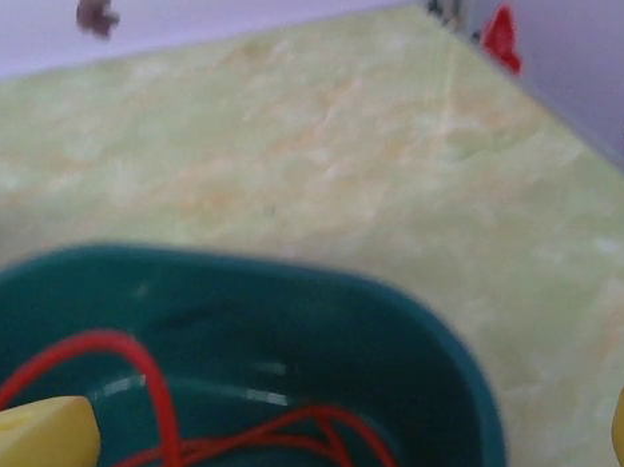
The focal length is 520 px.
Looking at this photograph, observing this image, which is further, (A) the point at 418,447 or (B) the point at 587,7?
(B) the point at 587,7

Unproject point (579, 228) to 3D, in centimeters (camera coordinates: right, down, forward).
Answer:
(13.1, -0.2, 24.7)

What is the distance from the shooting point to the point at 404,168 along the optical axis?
11.42 inches

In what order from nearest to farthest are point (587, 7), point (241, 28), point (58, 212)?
point (58, 212)
point (587, 7)
point (241, 28)

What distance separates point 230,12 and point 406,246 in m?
0.31

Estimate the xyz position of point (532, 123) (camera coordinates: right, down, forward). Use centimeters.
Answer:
(13.6, -6.8, 31.1)

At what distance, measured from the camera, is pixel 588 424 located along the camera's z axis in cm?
18.1

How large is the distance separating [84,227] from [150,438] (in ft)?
0.42

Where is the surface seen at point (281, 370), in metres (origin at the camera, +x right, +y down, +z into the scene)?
(-0.010, 0.048, 0.185)

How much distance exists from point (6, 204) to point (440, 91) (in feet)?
0.89

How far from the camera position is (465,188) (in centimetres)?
27.4

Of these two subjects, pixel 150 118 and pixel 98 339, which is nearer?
pixel 98 339

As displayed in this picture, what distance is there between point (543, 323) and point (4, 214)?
0.907 feet

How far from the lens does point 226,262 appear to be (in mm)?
162

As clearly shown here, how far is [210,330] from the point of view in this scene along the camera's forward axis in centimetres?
18.3

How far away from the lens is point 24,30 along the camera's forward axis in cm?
41.9

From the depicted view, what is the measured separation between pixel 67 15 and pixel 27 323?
329 millimetres

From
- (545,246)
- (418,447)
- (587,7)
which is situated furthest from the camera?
(587,7)

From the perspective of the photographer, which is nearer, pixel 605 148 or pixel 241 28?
pixel 605 148

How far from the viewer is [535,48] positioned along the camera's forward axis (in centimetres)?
40.9

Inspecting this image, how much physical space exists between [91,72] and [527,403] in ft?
1.22

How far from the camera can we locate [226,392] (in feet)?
0.64

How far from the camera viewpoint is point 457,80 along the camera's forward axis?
35.4cm
